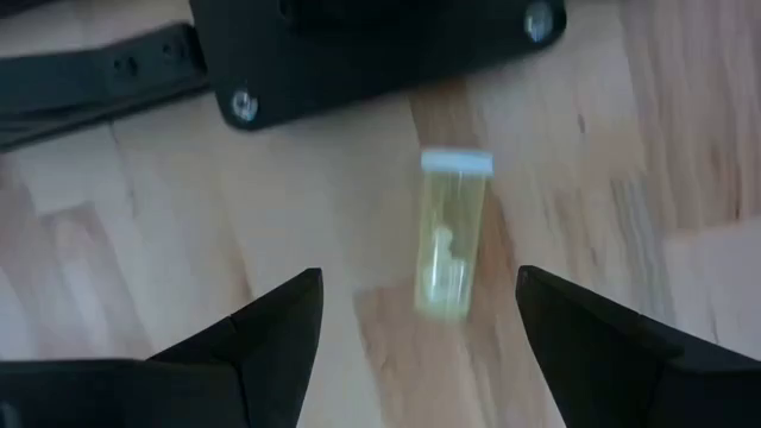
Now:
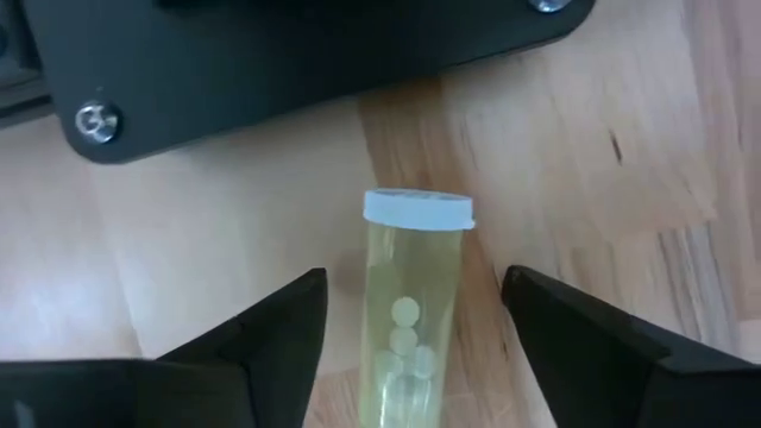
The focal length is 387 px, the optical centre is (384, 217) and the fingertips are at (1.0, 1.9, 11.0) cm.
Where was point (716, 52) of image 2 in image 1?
[644, 65]
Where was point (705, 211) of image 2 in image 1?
[639, 165]
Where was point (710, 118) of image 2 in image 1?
[642, 108]
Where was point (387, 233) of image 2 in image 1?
[435, 183]
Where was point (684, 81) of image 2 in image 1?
[625, 84]
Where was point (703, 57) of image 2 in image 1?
[636, 68]
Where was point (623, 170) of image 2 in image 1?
[586, 138]
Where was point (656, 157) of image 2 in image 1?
[607, 130]
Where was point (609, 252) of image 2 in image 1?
[578, 196]
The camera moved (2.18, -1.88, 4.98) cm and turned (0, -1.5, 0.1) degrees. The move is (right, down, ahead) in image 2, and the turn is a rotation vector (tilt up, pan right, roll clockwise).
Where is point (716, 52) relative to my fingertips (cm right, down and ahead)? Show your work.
In image 1: (644, 65)
Lens distortion: small
Without the rotation = (644, 65) rotated by (0, 1.5, -0.1) degrees = (659, 62)
Disparity in x = 659 - 716 = -57 px
Pixels from centre = 659 - 384 = 275 px
Depth = (focal length * move right - pixels from centre * move ahead) / disparity = (387 * 2.18 - 275 * 4.98) / (-57) = (843.66 - 1369.5) / (-57) = -525.84 / (-57) = 9.2 cm
Right of the camera = (x - centre x) * depth / focal length = (716 - 384) * 9.2 / 387 = 7.9 cm
Down from the camera = (y - centre y) * depth / focal length = (52 - 217) * 9.2 / 387 = -3.9 cm
Offset = (right, down, depth) - fingertips = (7.9, -3.9, 9.2) - (1.0, 1.9, 11.0) = (6.9, -5.8, -1.8) cm
Is that point where the fingertips would close? no
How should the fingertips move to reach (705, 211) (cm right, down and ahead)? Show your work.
In image 1: (639, 165)
Lens distortion: small
Without the rotation = (639, 165) rotated by (0, 1.5, -0.1) degrees = (654, 164)
Disparity in x = 654 - 705 = -51 px
Pixels from centre = 654 - 384 = 270 px
Depth = (focal length * move right - pixels from centre * move ahead) / disparity = (387 * 2.18 - 270 * 4.98) / (-51) = (843.66 - 1344.6) / (-51) = -500.94 / (-51) = 9.8 cm
Right of the camera = (x - centre x) * depth / focal length = (705 - 384) * 9.8 / 387 = 8.1 cm
Down from the camera = (y - centre y) * depth / focal length = (211 - 217) * 9.8 / 387 = -0.2 cm
Offset = (right, down, depth) - fingertips = (8.1, -0.2, 9.8) - (1.0, 1.9, 11.0) = (7.1, -2.1, -1.2) cm
Is that point where the fingertips would close? no
